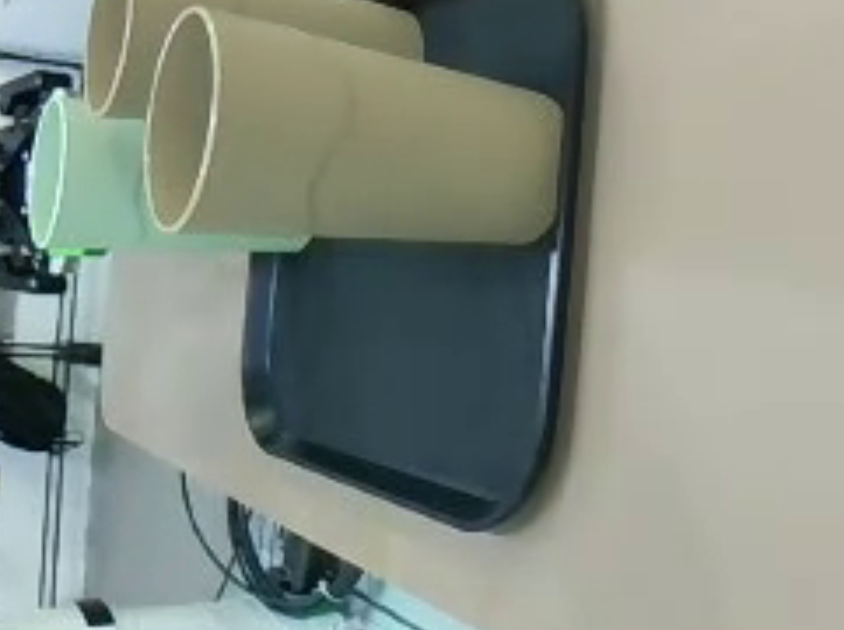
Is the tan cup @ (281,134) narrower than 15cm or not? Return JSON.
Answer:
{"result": true}
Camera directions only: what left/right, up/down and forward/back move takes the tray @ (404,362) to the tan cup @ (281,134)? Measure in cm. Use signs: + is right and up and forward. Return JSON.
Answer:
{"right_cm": -5.2, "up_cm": 7.8, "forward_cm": -19.0}
